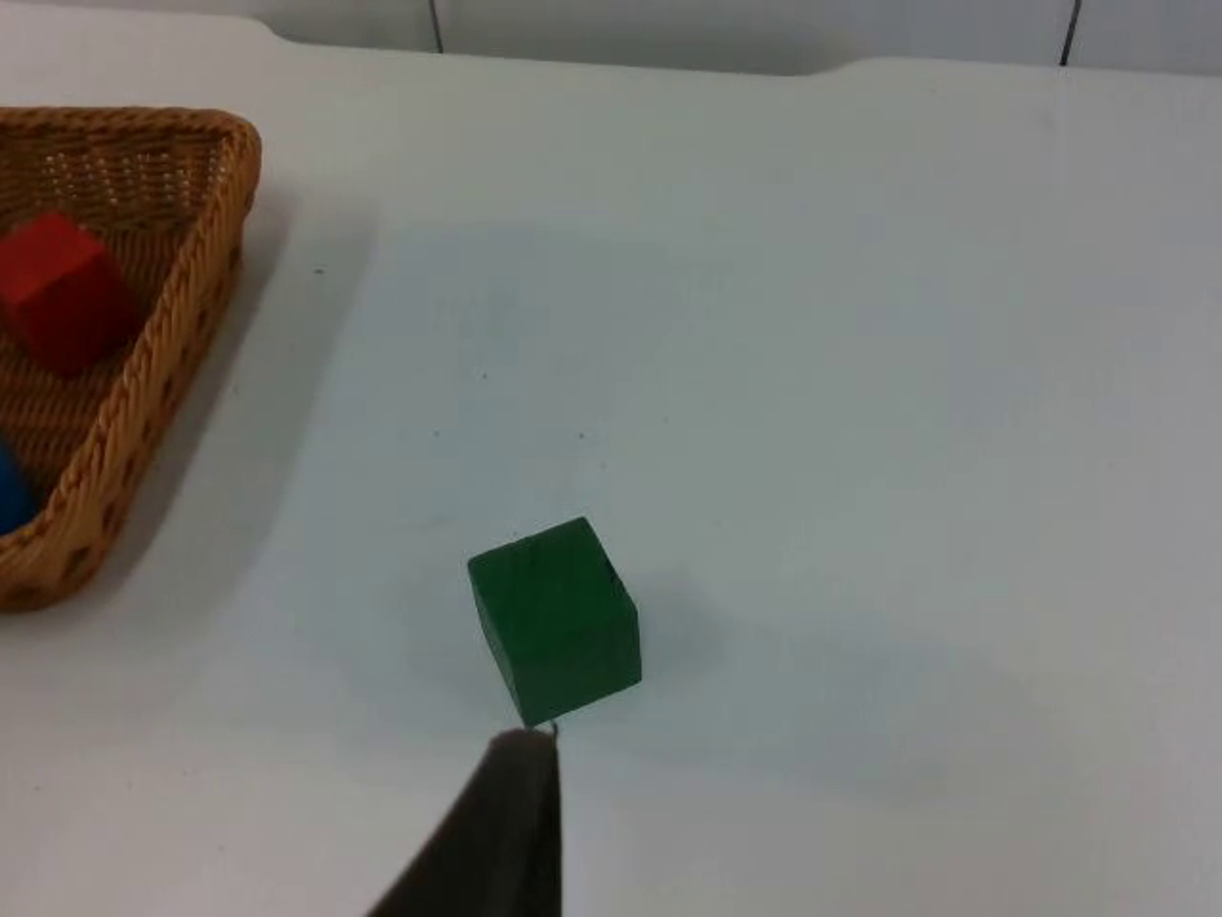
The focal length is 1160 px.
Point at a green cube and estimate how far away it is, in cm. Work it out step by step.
Location: (558, 612)
Opposite edges: (526, 539), (593, 700)
Span in pixels = sqrt((593 - 526)^2 + (700 - 539)^2) = 174 px
True span ≈ 6.5 cm
Distance = focal length * true span / span in pixels = 1160 * 6.5 / 174 = 43.3 cm
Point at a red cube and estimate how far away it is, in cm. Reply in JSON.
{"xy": [69, 306], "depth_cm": 53.8}
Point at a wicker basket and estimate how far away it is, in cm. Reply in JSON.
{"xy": [159, 180], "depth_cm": 61.5}
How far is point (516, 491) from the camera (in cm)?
51.0
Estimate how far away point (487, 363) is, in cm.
56.4
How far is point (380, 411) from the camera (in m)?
0.547
